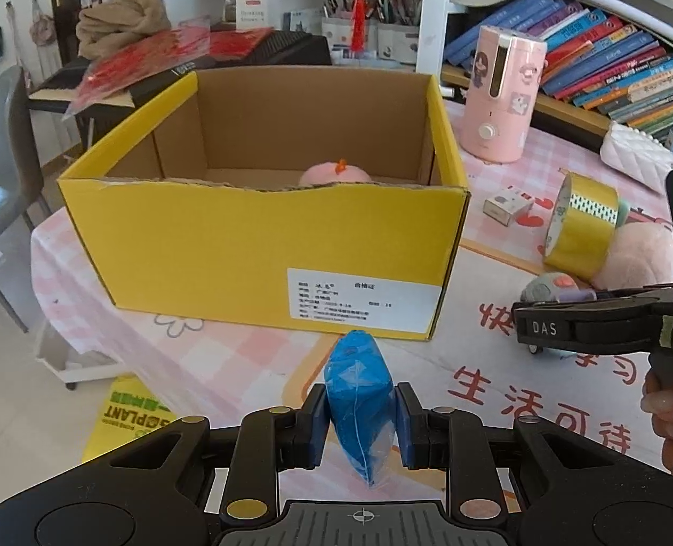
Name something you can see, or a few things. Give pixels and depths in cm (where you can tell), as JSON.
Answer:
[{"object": "pink round toy", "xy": [334, 176]}, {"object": "blue plastic packet", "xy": [359, 409], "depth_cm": 12.2}, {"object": "open yellow box", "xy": [267, 244], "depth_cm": 20.9}]

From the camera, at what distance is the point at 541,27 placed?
0.507 m

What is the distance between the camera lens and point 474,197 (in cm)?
38.2

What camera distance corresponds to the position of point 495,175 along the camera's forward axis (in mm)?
419

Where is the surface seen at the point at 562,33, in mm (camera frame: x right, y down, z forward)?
(361, -405, 490)

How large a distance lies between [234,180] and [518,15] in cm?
54.4

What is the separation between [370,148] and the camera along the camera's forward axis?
14.84 inches

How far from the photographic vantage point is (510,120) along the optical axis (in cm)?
40.3

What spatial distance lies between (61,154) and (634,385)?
9.319 feet

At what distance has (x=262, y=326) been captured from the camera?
26.2 centimetres

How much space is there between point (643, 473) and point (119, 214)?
0.824 feet

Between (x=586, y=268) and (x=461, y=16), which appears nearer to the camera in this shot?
(x=586, y=268)

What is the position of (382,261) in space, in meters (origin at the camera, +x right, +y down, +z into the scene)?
(0.024, -0.006, 0.209)

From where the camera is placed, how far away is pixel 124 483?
0.201ft

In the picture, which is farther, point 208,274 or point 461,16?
point 461,16

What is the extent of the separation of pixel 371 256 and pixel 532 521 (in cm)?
16.5

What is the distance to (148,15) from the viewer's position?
0.819 meters

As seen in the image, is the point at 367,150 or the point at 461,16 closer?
the point at 367,150
